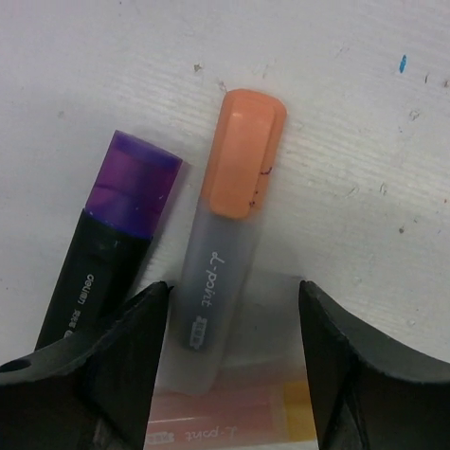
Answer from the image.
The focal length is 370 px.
Question: What's the overall length of the orange cap at column 251, row 116 (m)?
Answer: approx. 0.045 m

Question: What's the actual width across the orange cap at column 251, row 116 (m)?
Answer: approx. 0.022 m

Question: Give the 3D distance separating the orange cap at column 251, row 116 and the pen at column 137, row 172. Give it in m.
Answer: approx. 0.045 m

